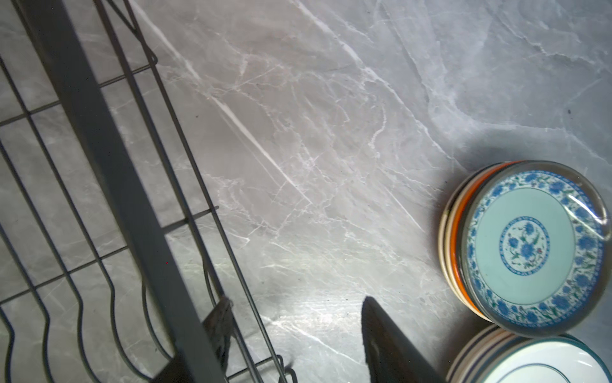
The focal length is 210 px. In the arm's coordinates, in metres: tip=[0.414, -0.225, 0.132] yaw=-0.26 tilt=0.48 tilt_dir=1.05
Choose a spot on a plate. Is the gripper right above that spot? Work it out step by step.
Plate: at (536, 229)
Going straight down, the gripper lands at: (280, 243)
Offset right in the image: about 0.250 m
Offset up in the image: about 0.012 m
Image right, in the arm's axes = (cos(yaw), sin(yaw)) = (cos(-0.26), sin(-0.26)) = (0.966, -0.257)
Image up, in the arm's axes = (-sin(yaw), cos(yaw)) = (0.257, 0.966)
Move = offset right * image right + offset up * image up = 0.250 * (0.966, -0.257) + 0.012 * (0.257, 0.966) = (0.245, -0.053) m
New position = tip + move = (0.414, -0.225) + (0.245, -0.053) = (0.659, -0.278) m
Distance to move = sqrt(0.245^2 + (-0.053)^2) = 0.251 m
Lined up (within 0.02 m)? 0.251 >= 0.02, so no
